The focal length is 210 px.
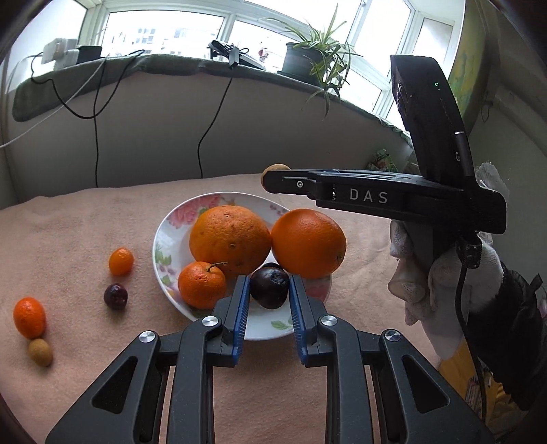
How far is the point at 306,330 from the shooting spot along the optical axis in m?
0.074

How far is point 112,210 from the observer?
21.2 cm

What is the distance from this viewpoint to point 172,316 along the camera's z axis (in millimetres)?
155

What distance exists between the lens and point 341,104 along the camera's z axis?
1.673ft

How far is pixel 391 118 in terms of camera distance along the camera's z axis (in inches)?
63.56

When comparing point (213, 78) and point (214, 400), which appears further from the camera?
point (213, 78)

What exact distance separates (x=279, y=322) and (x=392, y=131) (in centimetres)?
89.0

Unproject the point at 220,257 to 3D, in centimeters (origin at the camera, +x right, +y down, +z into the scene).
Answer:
(-3.8, 2.4, 16.1)

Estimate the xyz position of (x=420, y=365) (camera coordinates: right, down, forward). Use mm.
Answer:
(51, 47, 46)

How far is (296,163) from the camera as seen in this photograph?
589 mm

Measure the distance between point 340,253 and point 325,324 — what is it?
0.105m

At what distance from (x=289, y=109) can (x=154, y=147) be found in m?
0.322

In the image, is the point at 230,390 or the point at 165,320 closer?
the point at 230,390

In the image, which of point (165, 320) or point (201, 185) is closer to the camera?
point (165, 320)

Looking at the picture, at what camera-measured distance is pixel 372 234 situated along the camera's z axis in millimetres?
341

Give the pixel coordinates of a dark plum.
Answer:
[269,287]

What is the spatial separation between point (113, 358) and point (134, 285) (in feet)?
0.243

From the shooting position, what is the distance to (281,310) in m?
0.173
